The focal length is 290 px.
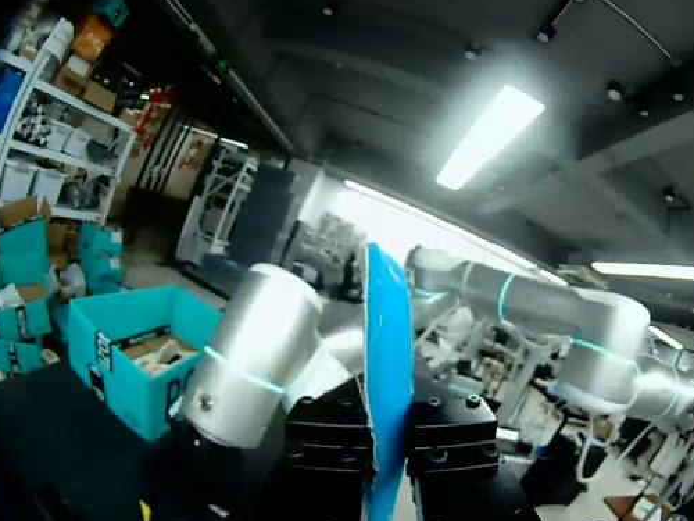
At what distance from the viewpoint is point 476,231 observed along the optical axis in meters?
4.550

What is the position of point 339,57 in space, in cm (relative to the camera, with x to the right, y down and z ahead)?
(-17.2, -227.5, 274.1)

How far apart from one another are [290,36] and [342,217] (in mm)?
3032

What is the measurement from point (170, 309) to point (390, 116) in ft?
11.728

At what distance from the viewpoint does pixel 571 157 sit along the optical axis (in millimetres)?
2065

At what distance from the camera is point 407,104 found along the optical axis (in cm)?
310.9

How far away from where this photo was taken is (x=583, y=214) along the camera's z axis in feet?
9.738

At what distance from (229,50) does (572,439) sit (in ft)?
16.054

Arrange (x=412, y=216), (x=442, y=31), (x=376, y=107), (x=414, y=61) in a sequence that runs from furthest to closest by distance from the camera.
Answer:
(x=412, y=216), (x=376, y=107), (x=414, y=61), (x=442, y=31)

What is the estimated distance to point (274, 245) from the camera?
1.926 m

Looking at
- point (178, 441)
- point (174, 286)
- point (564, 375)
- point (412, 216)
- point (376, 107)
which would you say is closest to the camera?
point (178, 441)

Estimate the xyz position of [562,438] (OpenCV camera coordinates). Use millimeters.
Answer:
(1379, 1194, 1278)

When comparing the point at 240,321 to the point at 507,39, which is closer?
the point at 240,321

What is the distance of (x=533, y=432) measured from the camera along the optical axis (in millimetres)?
1653

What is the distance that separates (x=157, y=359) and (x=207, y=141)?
4.664 meters

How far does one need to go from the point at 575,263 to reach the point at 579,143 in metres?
3.001

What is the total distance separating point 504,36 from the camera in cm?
149.1

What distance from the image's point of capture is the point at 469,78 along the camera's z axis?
85.31 inches

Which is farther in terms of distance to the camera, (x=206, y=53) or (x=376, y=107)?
(x=376, y=107)

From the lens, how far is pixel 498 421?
171.4 cm

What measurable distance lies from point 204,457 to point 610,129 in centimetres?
283.7

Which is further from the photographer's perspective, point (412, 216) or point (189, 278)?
point (412, 216)

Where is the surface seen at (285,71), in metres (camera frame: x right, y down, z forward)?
(-0.973, -2.663, 3.496)
